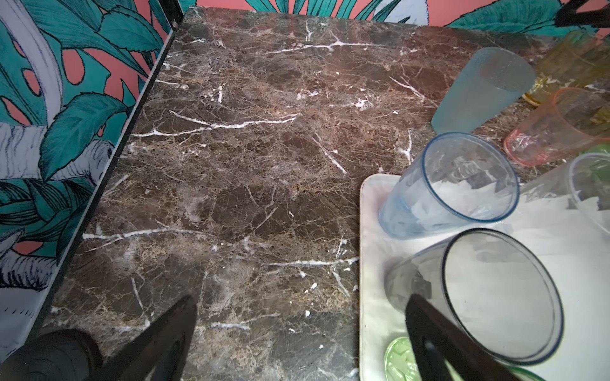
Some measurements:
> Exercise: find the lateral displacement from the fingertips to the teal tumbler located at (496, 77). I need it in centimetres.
Around 26.1 centimetres to the right.
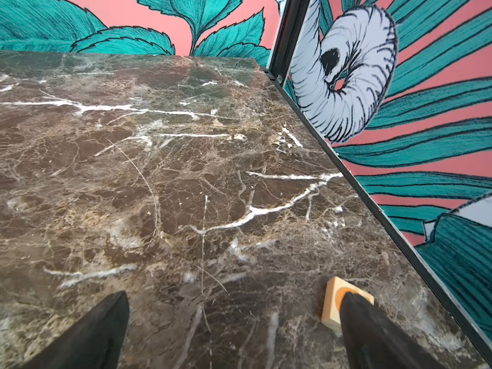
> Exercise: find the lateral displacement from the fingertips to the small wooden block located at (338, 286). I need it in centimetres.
Around 8.0 centimetres to the right.
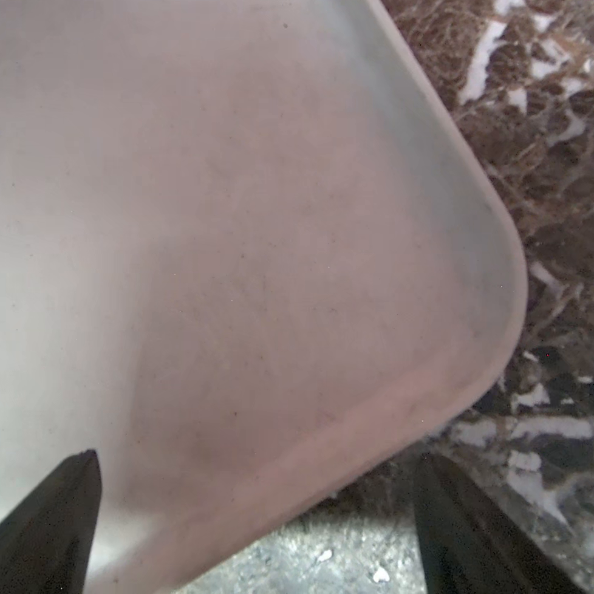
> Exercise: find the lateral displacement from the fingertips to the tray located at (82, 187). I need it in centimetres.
Around 5.1 centimetres to the left.
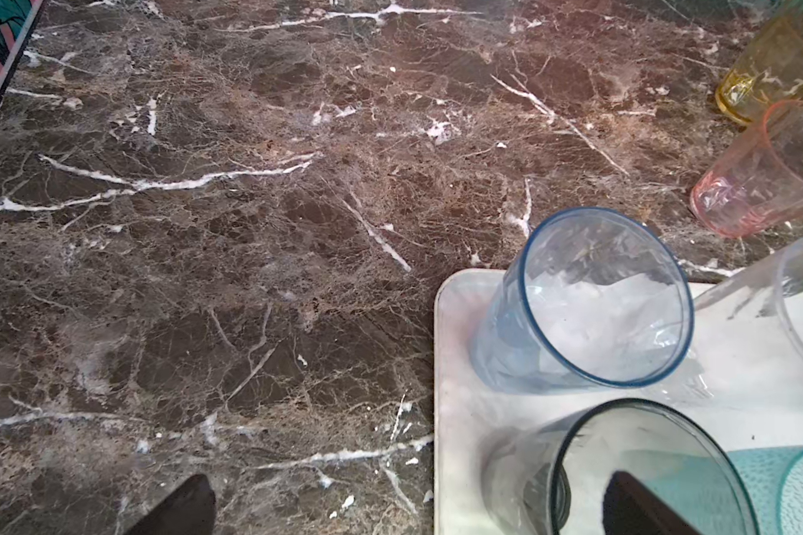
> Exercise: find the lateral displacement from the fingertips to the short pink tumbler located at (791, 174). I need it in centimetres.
Around 29.0 centimetres to the right.
